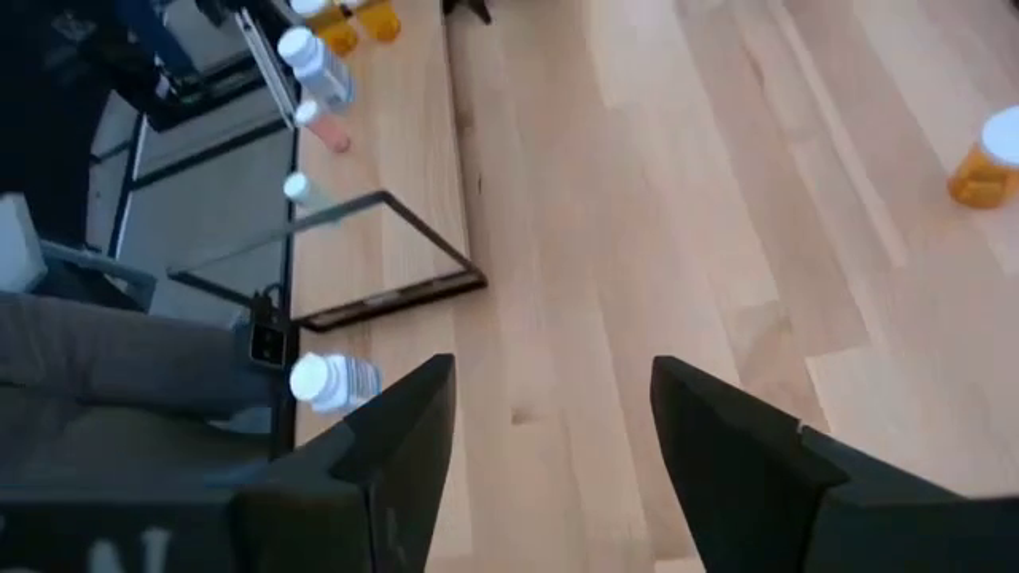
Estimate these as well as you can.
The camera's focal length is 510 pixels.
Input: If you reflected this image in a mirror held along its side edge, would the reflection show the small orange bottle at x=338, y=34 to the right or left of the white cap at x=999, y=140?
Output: right
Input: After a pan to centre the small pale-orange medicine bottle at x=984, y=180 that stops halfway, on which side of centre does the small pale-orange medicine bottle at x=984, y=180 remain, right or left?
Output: right
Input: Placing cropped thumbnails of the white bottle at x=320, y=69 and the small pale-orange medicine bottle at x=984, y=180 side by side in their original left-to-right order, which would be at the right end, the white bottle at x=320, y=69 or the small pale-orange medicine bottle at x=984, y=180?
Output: the small pale-orange medicine bottle
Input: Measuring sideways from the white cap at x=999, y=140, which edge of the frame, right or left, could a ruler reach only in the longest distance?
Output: left
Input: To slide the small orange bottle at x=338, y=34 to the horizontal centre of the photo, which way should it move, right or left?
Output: right
